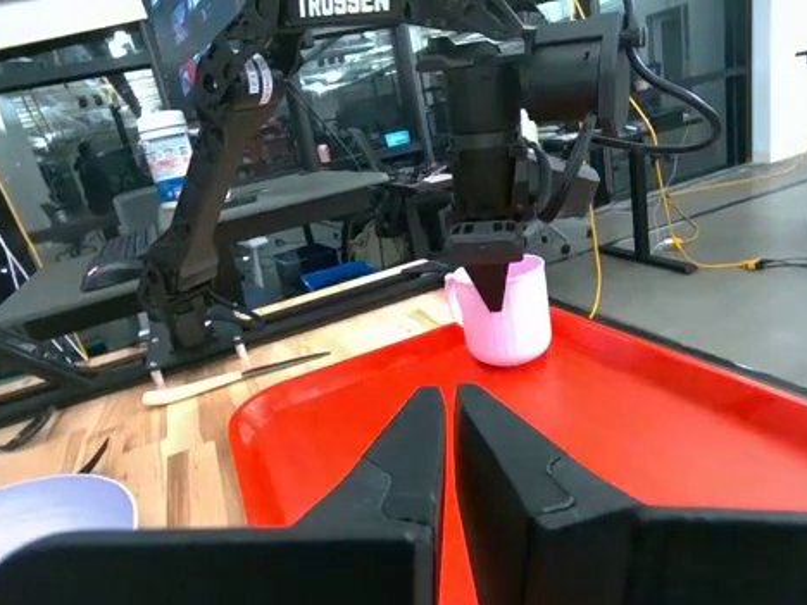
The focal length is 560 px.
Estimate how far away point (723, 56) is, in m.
4.843
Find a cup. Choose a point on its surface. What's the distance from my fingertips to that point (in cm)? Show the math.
Where the fingertips would meet: pixel (446, 407), depth ≈ 10.9 cm
Cup: pixel (507, 314), depth ≈ 51.6 cm
Ahead = object depth − fingertip depth = 51.6 − 10.9 = 40.7 cm
Right of the fingertips ≈ 9.6 cm
Down from the fingertips ≈ -1.6 cm
Distance = √(ahead² + right² + down²) = √(40.7² + 9.6² + (-1.6)²) = 41.8 cm
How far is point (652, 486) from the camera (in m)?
0.349
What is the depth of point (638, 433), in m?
0.403
